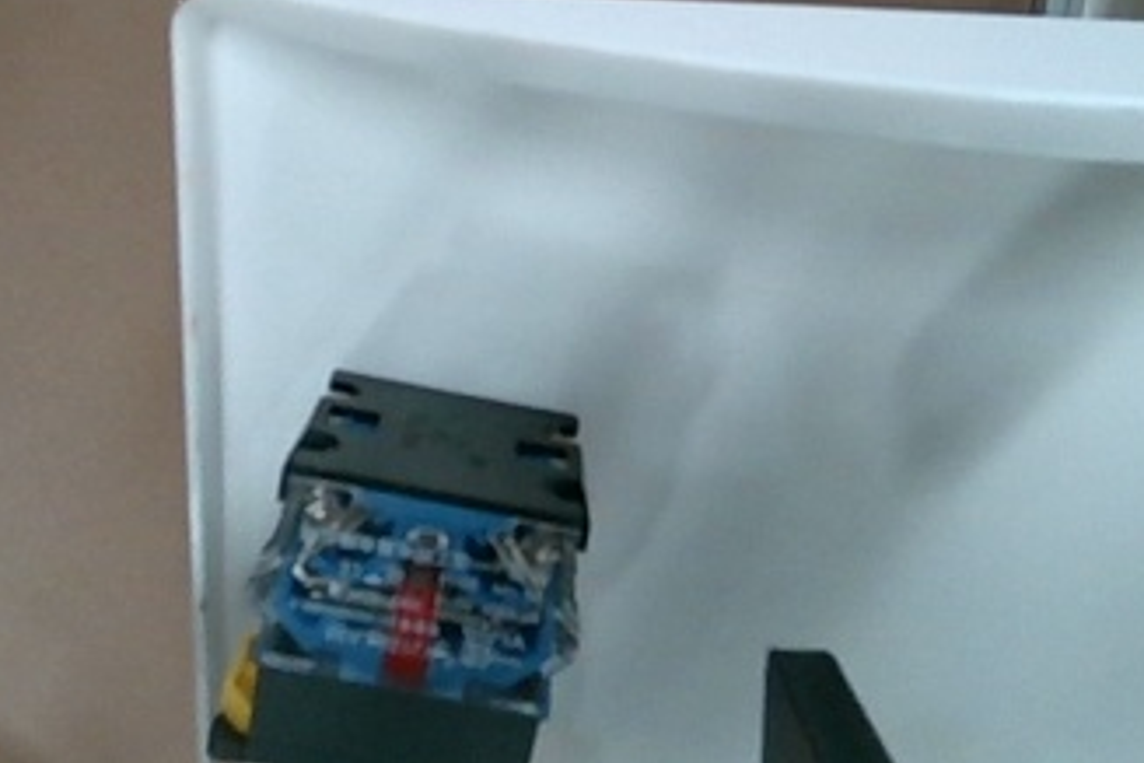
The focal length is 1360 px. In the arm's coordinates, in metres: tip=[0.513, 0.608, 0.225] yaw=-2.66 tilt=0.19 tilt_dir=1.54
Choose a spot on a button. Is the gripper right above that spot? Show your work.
Button: pixel (411, 624)
Going straight down, the gripper lands at: (381, 683)
Error right in the picture ≈ 0.005 m
Error up in the picture ≈ 0.016 m
Picture right, in the arm's axes = (cos(yaw), sin(yaw)) = (cos(-2.66), sin(-2.66)) = (-0.886, -0.463)
Picture up, in the arm's axes = (-sin(yaw), cos(yaw)) = (0.463, -0.886)
Move = error right * picture right + error up * picture up = 0.005 * (-0.886, -0.463) + 0.016 * (0.463, -0.886) = (0.003, -0.016) m
New position = tip + move = (0.513, 0.608) + (0.003, -0.016) = (0.516, 0.592) m
Length of the move = sqrt(0.003^2 + (-0.016)^2) = 0.016 m
Lined up (within 0.02 m)? 0.016 < 0.02, so yes
